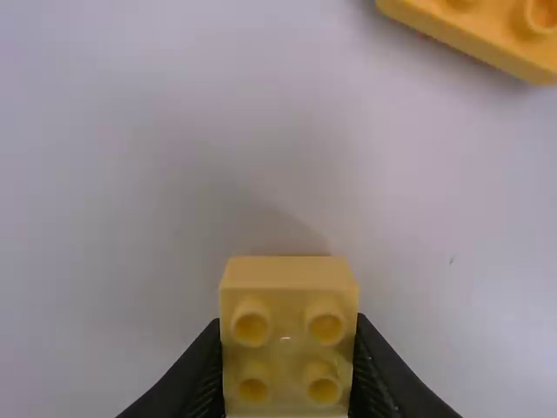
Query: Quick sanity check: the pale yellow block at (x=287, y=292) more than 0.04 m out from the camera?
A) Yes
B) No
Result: A)
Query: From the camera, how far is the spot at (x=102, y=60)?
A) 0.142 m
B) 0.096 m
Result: B)
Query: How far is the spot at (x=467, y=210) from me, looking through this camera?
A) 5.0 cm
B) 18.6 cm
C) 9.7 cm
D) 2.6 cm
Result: C)
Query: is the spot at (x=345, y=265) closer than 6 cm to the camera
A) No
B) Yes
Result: A)
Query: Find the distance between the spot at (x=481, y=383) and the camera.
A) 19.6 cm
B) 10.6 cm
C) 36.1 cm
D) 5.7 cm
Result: B)
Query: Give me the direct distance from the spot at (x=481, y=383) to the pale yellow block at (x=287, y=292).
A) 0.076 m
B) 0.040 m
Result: A)
